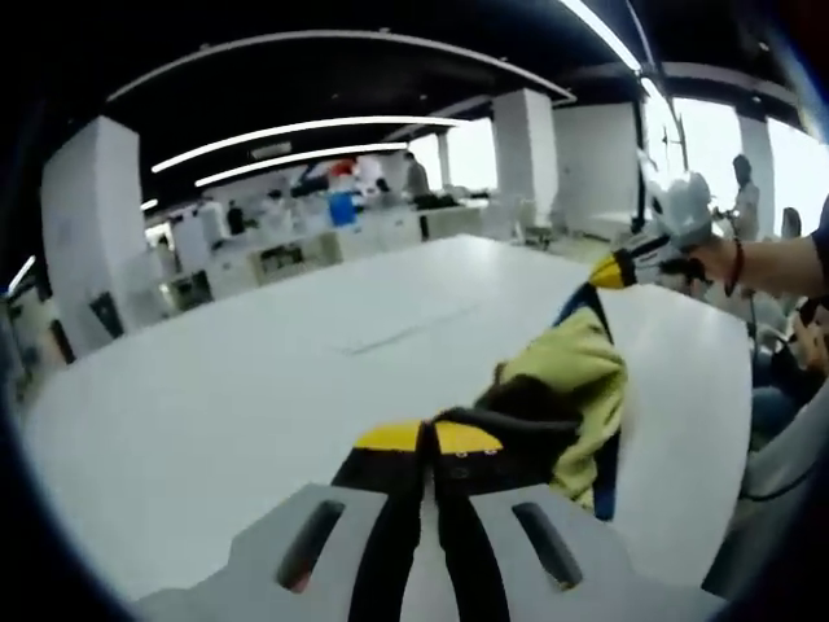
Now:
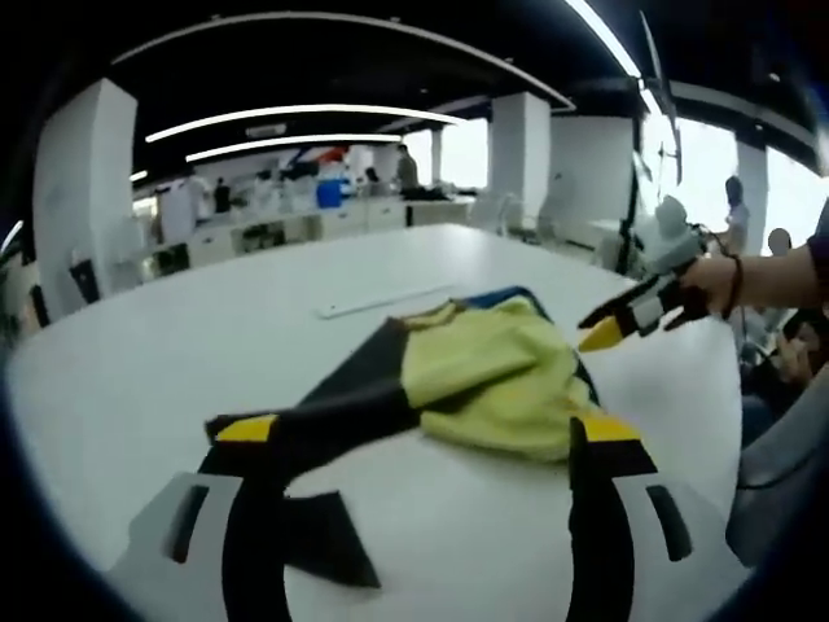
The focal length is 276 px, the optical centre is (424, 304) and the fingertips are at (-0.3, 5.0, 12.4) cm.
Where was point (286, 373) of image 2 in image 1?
[317, 418]
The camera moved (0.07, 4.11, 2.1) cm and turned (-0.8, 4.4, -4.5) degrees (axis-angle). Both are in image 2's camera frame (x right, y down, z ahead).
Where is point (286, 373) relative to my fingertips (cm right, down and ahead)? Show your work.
Same point in image 1: (317, 418)
Lens distortion: too large to triangulate
Depth ≈ 29.1 cm
Right of the camera ≈ -16.3 cm
Down from the camera ≈ 8.2 cm
From the fingertips = (right, down, depth) - fingertips = (-16.3, 8.2, 29.1) - (-0.3, 5.0, 12.4) = (-16.0, 3.2, 16.7) cm
Is that point where the fingertips would close? no
